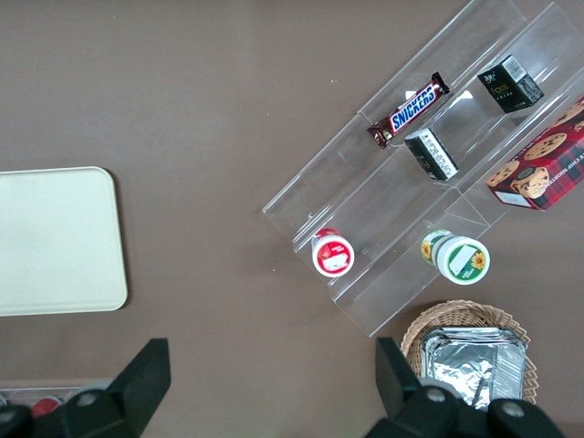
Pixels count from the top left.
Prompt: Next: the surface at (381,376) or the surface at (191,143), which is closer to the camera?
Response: the surface at (381,376)

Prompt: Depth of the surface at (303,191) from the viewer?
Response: 0.62 m

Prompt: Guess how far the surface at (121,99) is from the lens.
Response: 0.60 m

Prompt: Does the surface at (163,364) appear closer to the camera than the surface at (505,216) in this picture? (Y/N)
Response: Y

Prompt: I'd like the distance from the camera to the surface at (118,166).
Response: 0.61 m

